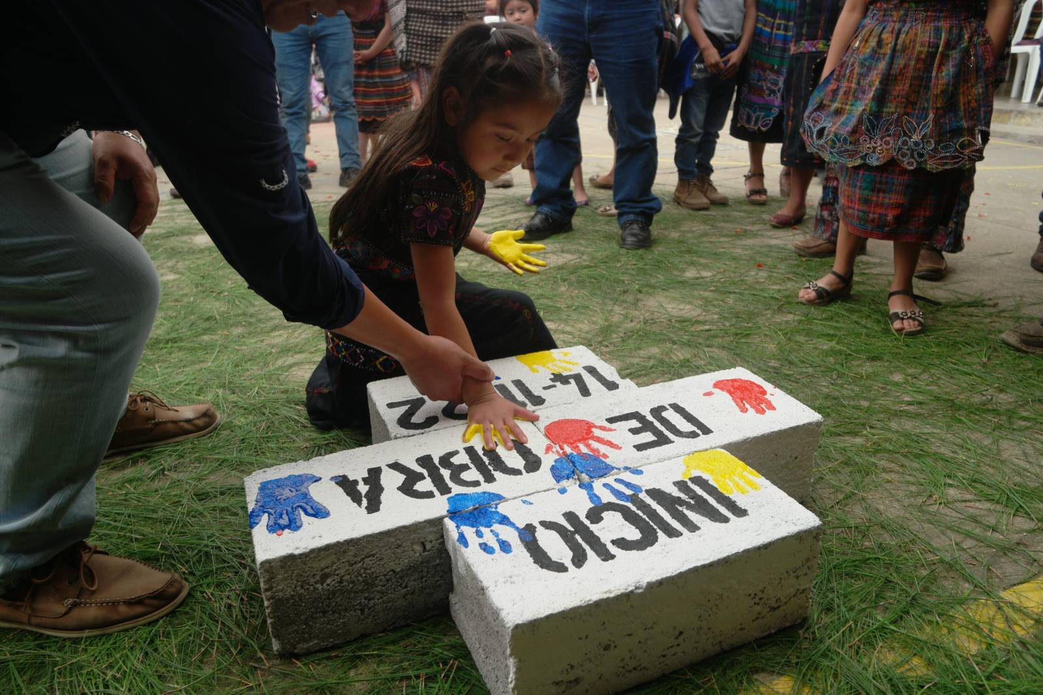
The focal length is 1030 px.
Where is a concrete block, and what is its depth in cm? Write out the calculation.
Location: (630, 578)
Opposite edges: (455, 616), (818, 534)
Span in the image = √((818 - 455)² + (616 - 534)²) = 372 px
Physical span ≈ 37.0 cm
Distance = focal length × physical span / span in the image = 1030 × 37.0 / 372 = 102.4 cm
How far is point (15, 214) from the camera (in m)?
0.969
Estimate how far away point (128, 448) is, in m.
1.434
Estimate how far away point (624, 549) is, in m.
1.018
